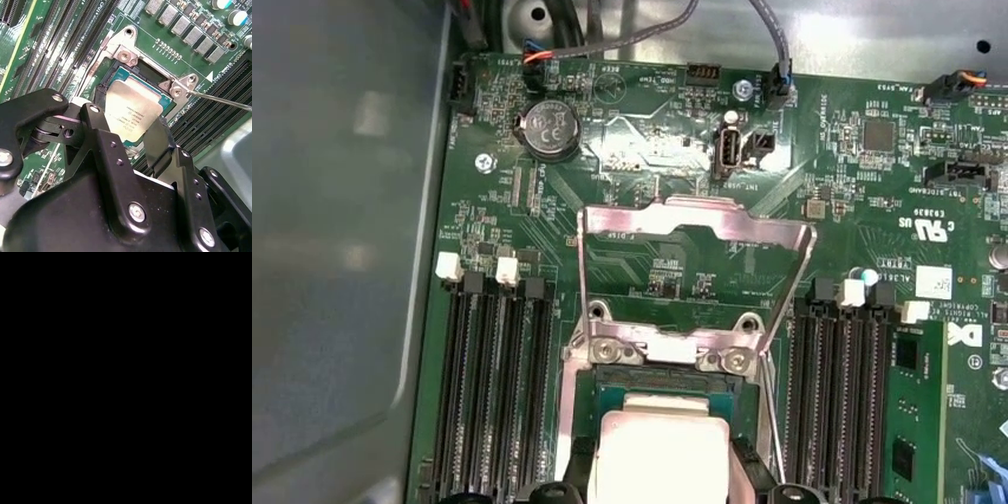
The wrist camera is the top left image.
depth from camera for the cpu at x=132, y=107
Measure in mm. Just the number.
151
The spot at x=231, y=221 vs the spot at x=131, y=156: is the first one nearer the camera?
Yes
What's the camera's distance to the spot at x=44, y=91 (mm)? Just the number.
105
